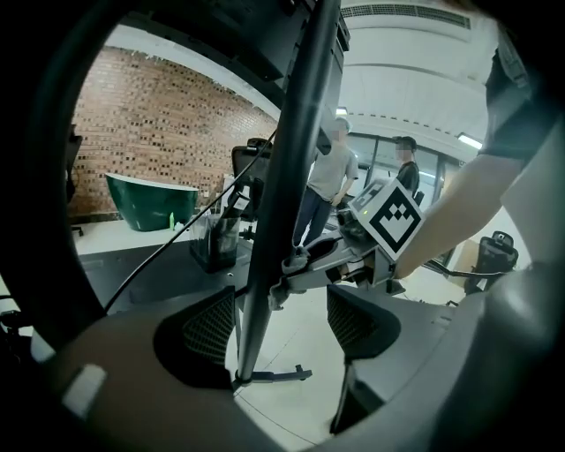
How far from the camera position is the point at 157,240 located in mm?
1183

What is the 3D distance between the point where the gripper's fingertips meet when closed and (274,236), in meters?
0.063

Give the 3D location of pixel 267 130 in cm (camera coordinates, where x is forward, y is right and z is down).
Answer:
(291.1, -33.0, -230.8)

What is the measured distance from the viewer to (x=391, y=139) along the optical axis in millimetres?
2370

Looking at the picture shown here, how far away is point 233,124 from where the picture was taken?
2196mm

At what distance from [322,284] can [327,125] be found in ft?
1.543

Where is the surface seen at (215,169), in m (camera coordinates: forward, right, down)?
(2.303, -1.246, -1.019)

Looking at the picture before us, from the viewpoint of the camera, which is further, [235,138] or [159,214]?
[235,138]

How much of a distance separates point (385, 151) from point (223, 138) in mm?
3683

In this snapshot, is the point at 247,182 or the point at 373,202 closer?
the point at 373,202

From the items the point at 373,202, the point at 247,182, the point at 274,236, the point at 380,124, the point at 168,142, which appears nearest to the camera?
the point at 373,202

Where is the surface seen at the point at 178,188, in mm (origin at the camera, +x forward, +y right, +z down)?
(1441, -1314, -447)

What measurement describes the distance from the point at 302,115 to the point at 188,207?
2.071 m

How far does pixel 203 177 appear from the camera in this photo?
2.167 meters

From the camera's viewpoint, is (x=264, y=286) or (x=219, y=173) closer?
(x=264, y=286)

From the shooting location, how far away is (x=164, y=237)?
4.186ft

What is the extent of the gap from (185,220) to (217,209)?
0.891 m

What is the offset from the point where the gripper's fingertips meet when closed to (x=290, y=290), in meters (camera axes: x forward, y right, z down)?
(0.051, 0.004, 0.034)

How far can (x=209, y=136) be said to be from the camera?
1.946m

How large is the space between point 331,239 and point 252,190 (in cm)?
114.5

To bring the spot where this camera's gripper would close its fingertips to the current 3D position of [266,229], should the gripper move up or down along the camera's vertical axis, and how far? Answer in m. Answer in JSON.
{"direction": "up", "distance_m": 0.045}

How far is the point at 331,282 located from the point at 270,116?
149.67 inches

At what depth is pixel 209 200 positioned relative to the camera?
241.8cm

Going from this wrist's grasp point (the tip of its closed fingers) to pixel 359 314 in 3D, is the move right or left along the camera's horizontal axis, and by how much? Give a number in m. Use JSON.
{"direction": "right", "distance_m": 0.031}

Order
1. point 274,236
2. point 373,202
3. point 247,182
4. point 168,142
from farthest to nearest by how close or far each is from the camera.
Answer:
point 168,142
point 247,182
point 274,236
point 373,202

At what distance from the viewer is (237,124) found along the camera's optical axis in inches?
88.87

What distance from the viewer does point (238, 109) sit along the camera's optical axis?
2.138 m
